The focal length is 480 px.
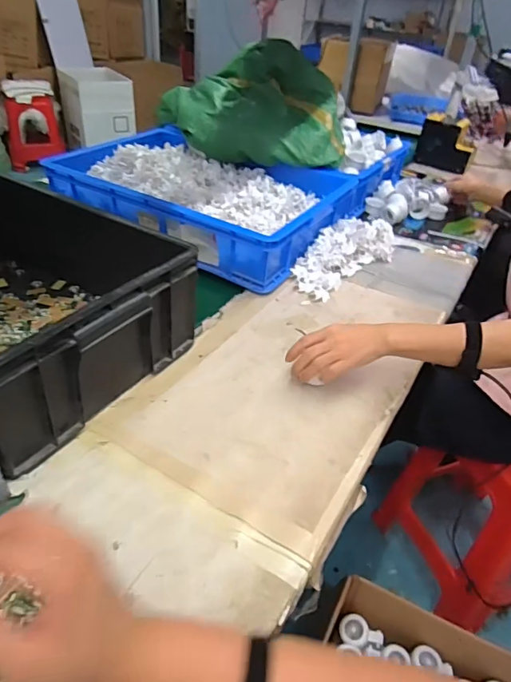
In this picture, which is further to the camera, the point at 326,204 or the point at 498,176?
the point at 498,176

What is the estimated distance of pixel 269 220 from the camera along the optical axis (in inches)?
41.08

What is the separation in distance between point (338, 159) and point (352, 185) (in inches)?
3.34

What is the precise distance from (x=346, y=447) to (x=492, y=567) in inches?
23.17

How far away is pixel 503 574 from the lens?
940 mm

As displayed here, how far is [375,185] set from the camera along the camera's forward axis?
130.1 cm

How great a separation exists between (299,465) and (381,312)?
41.9cm

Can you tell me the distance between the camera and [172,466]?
57.4 centimetres

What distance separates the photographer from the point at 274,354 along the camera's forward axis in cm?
76.7

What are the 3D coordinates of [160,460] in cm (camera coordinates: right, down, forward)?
(-11.5, 14.5, 57.9)

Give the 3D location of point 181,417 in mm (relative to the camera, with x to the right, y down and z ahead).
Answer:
(-99, 102, 640)

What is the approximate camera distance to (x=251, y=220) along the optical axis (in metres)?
1.01

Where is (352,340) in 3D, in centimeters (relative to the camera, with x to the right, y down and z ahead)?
(13.9, -0.1, 68.2)

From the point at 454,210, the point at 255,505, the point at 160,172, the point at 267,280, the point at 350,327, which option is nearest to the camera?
the point at 255,505

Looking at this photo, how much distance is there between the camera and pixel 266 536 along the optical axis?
514 millimetres

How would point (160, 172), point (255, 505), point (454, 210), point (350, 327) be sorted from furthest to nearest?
point (454, 210) > point (160, 172) > point (350, 327) > point (255, 505)

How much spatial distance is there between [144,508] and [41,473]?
12.6cm

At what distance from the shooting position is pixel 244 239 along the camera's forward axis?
0.85 meters

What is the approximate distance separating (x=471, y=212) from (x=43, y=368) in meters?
1.26

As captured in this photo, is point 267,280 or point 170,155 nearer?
point 267,280

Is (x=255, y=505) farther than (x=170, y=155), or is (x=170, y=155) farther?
(x=170, y=155)

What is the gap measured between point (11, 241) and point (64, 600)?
29.76 inches

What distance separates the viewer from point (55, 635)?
0.29 metres
